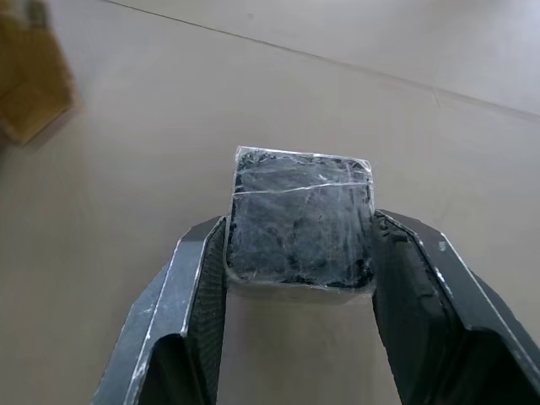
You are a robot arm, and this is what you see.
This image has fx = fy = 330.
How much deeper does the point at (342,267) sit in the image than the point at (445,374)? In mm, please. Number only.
30

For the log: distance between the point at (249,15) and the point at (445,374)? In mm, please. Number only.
195

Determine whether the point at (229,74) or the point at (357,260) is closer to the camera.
point at (357,260)

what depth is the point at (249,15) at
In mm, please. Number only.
191

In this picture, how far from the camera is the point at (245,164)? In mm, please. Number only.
107

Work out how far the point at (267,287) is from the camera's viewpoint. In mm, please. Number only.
90

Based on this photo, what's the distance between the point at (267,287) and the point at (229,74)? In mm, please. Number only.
117

